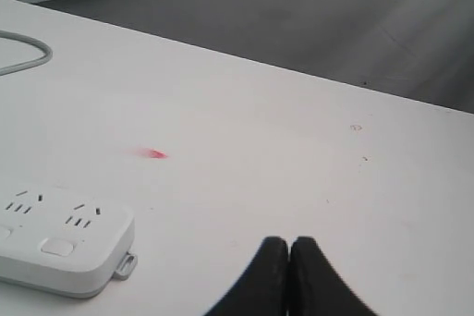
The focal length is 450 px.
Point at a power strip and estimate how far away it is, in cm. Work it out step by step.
Pixel: (58, 240)
Edge pixels: (48, 290), (68, 190)
Size in pixels = √((68 - 48)² + (290 - 190)²) = 102 px
True size ≈ 7.2 cm
Depth = focal length × true size / size in pixels = 450 × 7.2 / 102 = 31.8 cm
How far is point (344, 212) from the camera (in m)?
0.424
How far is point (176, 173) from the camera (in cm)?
42.2
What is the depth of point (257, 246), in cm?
36.4
